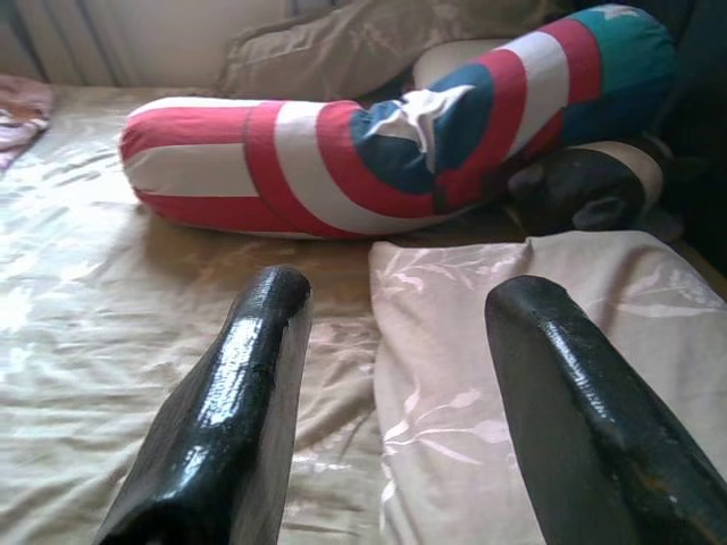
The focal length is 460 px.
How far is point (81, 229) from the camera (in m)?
0.769
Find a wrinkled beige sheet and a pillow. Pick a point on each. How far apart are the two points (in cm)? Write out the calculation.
Wrinkled beige sheet: at (456, 488), depth ≈ 33.8 cm
Pillow: at (339, 169), depth ≈ 62.7 cm
Difference in the image plane ≈ 32.1 cm
Depth difference = 62.7 − 33.8 = 28.9 cm
Straight-line distance = √(difference in the image plane² + depth difference²) = √(32.1² + 28.9²) = 43.2 cm
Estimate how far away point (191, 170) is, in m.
0.662
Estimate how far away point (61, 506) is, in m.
0.420
